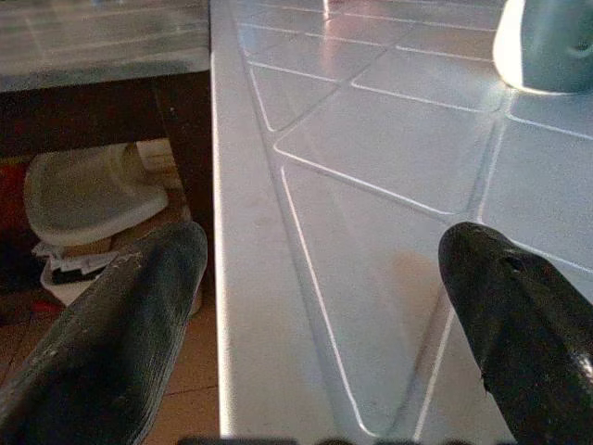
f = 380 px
Would the spot at [493, 232] be farther from the viewpoint than the spot at [17, 257]? (yes/no)
Answer: No.
Taking 4.6 cm as the threshold, is the spot at [515, 346] beyond it from the camera? (yes/no)
Answer: Yes.
Where along the depth axis is the spot at [271, 92], counting from the camera? Answer in a sentence.
Answer: Looking through the camera, the spot at [271, 92] is about 26.6 cm away.
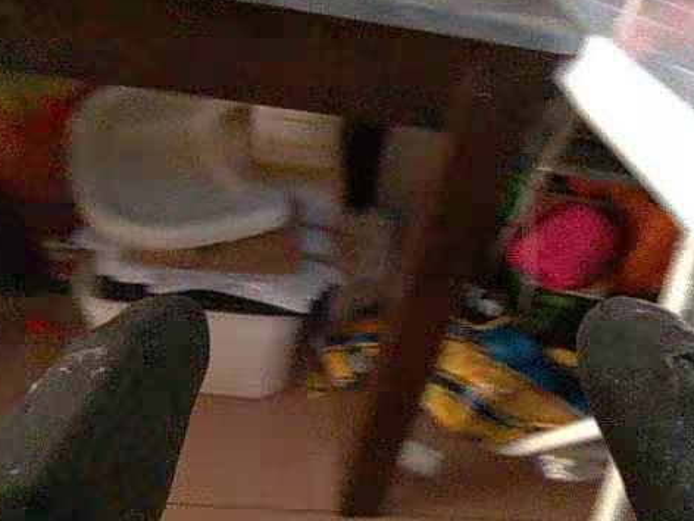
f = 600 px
Would the spot at [302, 367] be farther from the viewpoint than the spot at [678, 127]? (yes/no)
Answer: Yes.
Taking 200 cm as the threshold, is the spot at [0, 353] beyond it from the camera? (yes/no)
Answer: No.
Where along the depth axis is the spot at [453, 77], counting from the camera? Answer in a sentence.
Answer: Looking through the camera, the spot at [453, 77] is about 42.6 cm away.
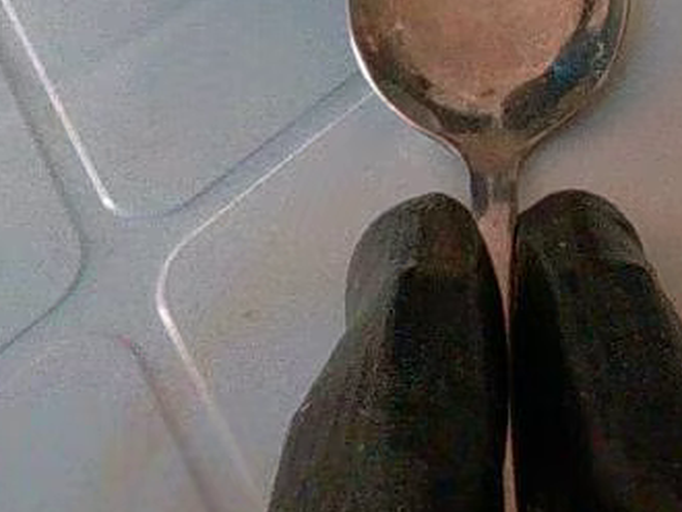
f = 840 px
Would the spot at [668, 147] be farther from the viewpoint than the spot at [612, 356]? (yes/no)
Answer: Yes.
Taking 6 cm as the threshold, is the spot at [300, 141] beyond it from the camera? (yes/no)
Answer: Yes.
Where along the depth axis is the spot at [356, 430], counting from the camera? Answer in a sentence.
Answer: Looking through the camera, the spot at [356, 430] is about 6.3 cm away.
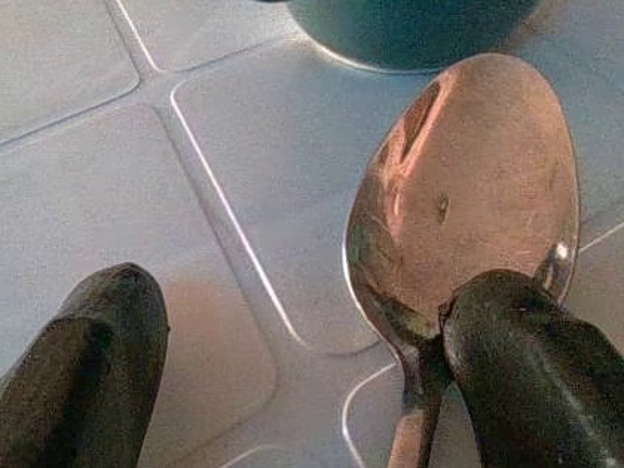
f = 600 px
Would the spot at [505, 384] be farther from the viewpoint than the spot at [5, 303]? (yes/no)
Answer: No.
Taking 10 cm as the threshold, is the spot at [589, 339] beyond it from the camera? (yes/no)
Answer: No.
Where along the depth axis is the spot at [15, 165], counting from the camera? Answer in a sentence.
Answer: Looking through the camera, the spot at [15, 165] is about 14.3 cm away.
